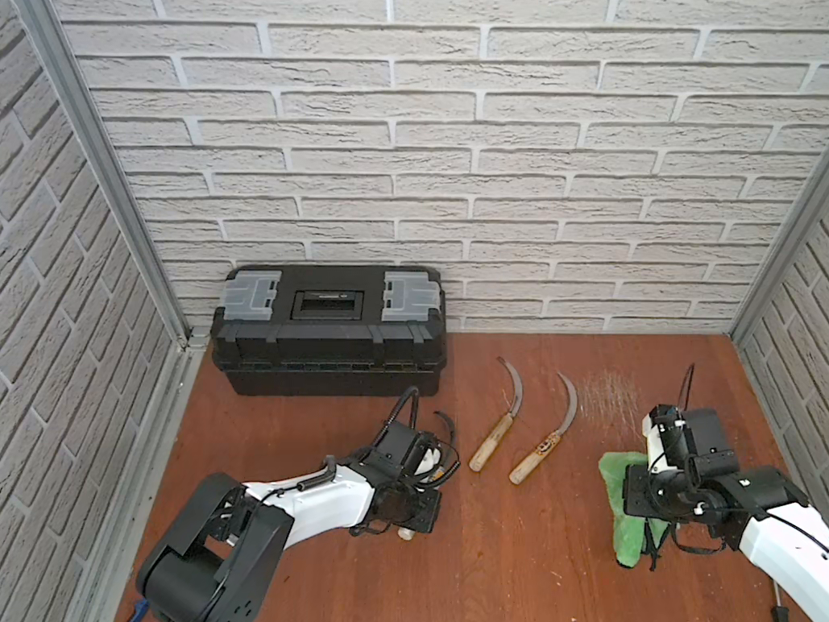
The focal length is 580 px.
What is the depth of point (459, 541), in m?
0.942
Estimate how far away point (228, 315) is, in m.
1.015
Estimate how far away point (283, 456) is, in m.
1.061
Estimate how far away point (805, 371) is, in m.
1.053
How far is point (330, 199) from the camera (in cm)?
103.1
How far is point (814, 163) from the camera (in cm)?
98.2
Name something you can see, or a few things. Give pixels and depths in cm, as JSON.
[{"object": "black plastic toolbox", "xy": [330, 329], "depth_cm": 99.8}]
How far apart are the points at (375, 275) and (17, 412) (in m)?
0.592
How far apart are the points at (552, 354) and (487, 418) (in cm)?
22.1
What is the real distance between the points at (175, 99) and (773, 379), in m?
1.182
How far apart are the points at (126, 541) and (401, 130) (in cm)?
80.7
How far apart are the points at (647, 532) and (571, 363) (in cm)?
44.9
